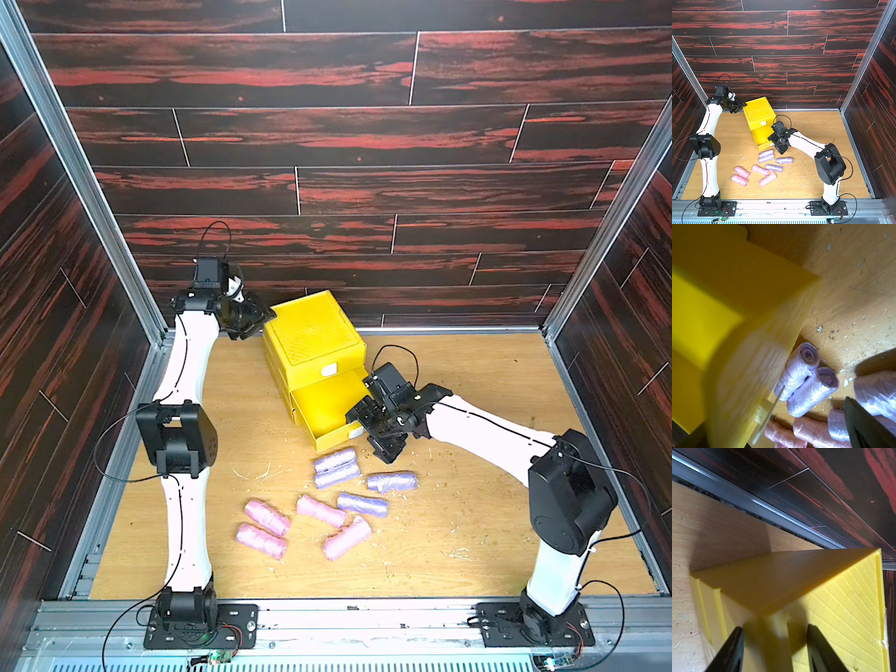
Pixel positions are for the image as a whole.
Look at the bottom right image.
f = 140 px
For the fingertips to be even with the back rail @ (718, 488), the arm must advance 25.8 centimetres.
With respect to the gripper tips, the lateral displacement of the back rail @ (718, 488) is 11.3 centimetres left.
